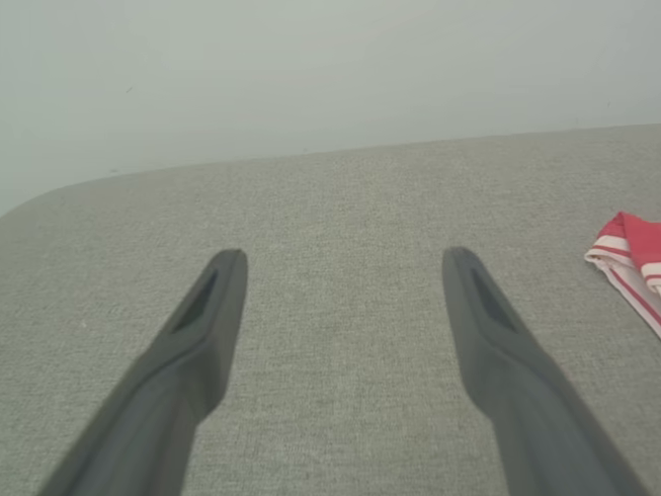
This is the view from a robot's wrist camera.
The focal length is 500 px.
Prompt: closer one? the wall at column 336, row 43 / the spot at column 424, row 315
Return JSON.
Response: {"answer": "spot at column 424, row 315"}

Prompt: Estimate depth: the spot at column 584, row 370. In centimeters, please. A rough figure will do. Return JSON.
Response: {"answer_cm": 23}

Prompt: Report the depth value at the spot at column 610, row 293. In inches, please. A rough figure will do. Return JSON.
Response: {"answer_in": 10}

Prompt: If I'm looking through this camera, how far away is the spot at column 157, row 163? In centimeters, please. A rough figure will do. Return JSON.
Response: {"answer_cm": 73}

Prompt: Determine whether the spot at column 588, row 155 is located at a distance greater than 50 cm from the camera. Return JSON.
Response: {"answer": false}

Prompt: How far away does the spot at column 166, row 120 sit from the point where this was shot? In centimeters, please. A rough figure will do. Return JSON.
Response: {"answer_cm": 68}

